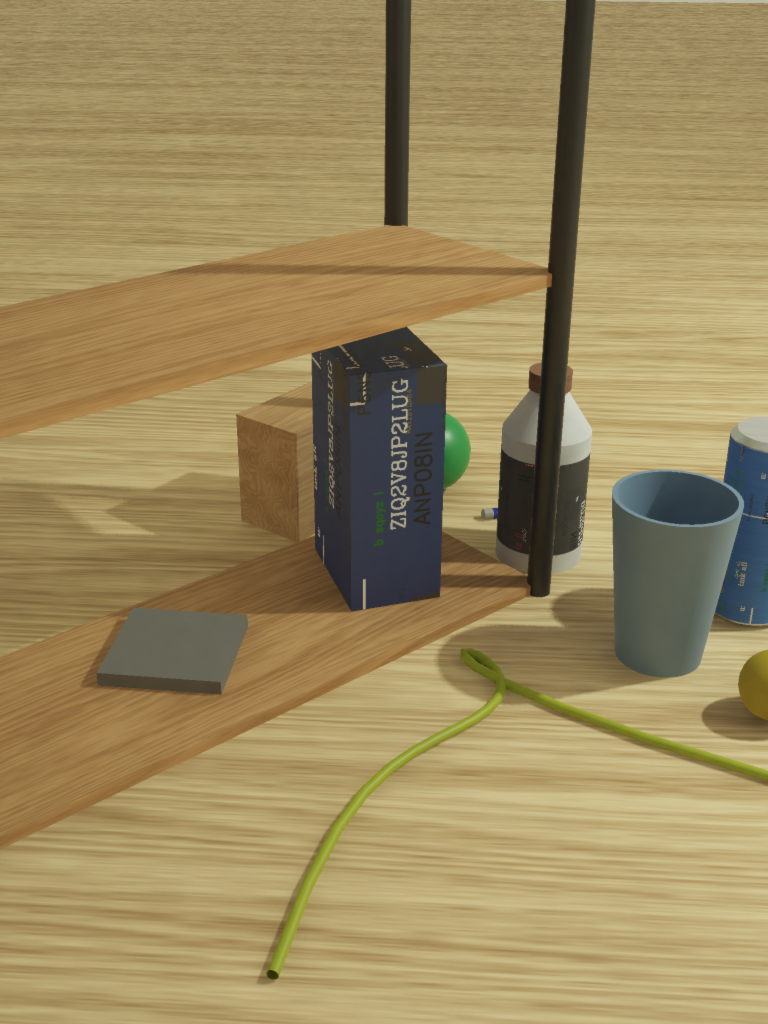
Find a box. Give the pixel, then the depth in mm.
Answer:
(379, 467), 806 mm

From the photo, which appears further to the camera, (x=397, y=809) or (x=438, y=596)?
(x=438, y=596)

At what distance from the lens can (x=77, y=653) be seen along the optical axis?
80.2 cm

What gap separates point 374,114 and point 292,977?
2259mm

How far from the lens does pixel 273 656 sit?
800 millimetres

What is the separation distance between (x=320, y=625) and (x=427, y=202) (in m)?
1.22

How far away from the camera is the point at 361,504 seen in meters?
0.81

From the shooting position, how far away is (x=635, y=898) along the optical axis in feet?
2.05

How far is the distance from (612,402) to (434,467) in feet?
1.43

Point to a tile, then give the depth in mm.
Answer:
(174, 651), 788 mm

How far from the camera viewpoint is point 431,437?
0.81 metres

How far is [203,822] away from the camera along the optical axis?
0.67 m

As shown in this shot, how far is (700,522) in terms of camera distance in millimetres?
804

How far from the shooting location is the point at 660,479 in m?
0.80

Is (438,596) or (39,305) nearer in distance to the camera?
(39,305)

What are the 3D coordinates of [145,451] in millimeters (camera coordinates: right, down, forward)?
(-207, -52, 1097)

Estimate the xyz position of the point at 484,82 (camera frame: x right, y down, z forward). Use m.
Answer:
(0.237, -1.013, 2.985)

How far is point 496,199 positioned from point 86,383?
1.43m

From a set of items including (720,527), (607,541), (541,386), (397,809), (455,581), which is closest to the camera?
(397,809)
